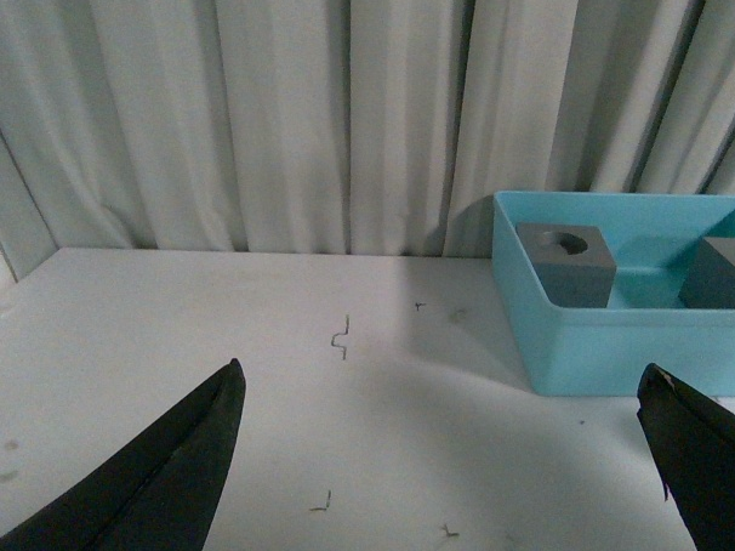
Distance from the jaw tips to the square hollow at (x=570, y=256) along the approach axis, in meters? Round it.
Still 0.34 m.
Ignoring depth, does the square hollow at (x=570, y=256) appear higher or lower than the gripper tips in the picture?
The square hollow at (x=570, y=256) is higher in the picture.
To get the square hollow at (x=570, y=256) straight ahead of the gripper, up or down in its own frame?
Go down.
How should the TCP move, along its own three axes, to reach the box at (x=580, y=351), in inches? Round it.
It's 6 in to the right, 7 in down and 9 in forward.
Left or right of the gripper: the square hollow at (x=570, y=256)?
Right!
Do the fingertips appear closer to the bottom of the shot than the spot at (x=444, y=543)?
No.
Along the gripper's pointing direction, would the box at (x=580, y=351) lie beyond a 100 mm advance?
yes
